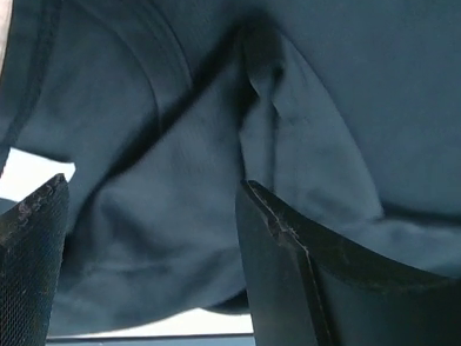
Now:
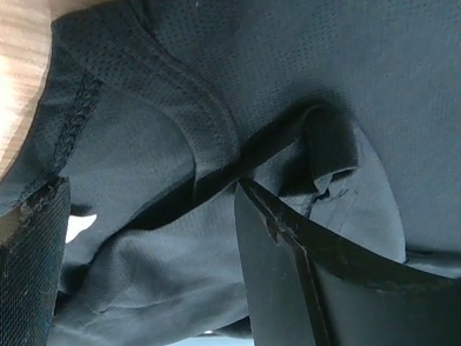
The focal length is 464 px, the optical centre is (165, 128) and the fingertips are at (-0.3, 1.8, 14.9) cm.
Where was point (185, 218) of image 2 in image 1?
[153, 155]
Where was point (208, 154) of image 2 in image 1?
[163, 82]
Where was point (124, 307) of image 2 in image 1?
[110, 269]
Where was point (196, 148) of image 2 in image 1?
[151, 75]
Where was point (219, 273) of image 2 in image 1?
[203, 237]
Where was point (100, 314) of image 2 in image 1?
[88, 276]
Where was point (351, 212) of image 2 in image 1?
[313, 152]
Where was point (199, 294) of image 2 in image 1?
[187, 265]
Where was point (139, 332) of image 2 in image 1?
[130, 302]
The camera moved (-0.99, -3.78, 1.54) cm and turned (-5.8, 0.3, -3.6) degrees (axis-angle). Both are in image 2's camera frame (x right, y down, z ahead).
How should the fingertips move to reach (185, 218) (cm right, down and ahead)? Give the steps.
In image 1: (153, 155)
Lens distortion: small
Corrected for the turn = (153, 155) rotated by (5.8, -0.3, 3.6) degrees = (150, 107)
Parallax in y = 107 - 218 = -111 px
Pixels from centre = 107 - 128 = -21 px
Depth = (focal length * move down - pixels from centre * move ahead) / parallax = (464 * (-3.78) - (-21) * 1.54) / (-111) = (-1753.92 - (-32.34)) / (-111) = -1721.58 / (-111) = 15.5 cm
Right of the camera = (x - centre x) * depth / focal length = (185 - 165) * 15.5 / 464 = 0.7 cm
Down from the camera = (y - centre y) * depth / focal length = (218 - 128) * 15.5 / 464 = 3.0 cm
From the fingertips = (right, down, depth) - fingertips = (0.7, 3.0, 15.5) - (-0.3, 1.8, 14.9) = (1.0, 1.2, 0.6) cm
Between the fingers? maybe
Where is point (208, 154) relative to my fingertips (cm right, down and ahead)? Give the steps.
In image 1: (163, 82)
Lens distortion: small
Corrected for the turn = (163, 82) rotated by (5.8, -0.3, 3.6) degrees = (165, 34)
Parallax in y = 34 - 154 = -120 px
Pixels from centre = 34 - 128 = -94 px
Depth = (focal length * move down - pixels from centre * move ahead) / parallax = (464 * (-3.78) - (-94) * 1.54) / (-120) = (-1753.92 - (-144.76)) / (-120) = -1609.16 / (-120) = 13.4 cm
Right of the camera = (x - centre x) * depth / focal length = (208 - 165) * 13.4 / 464 = 1.2 cm
Down from the camera = (y - centre y) * depth / focal length = (154 - 128) * 13.4 / 464 = 0.8 cm
From the fingertips = (right, down, depth) - fingertips = (1.2, 0.8, 13.4) - (-0.3, 1.8, 14.9) = (1.5, -1.0, -1.5) cm
Between the fingers? no
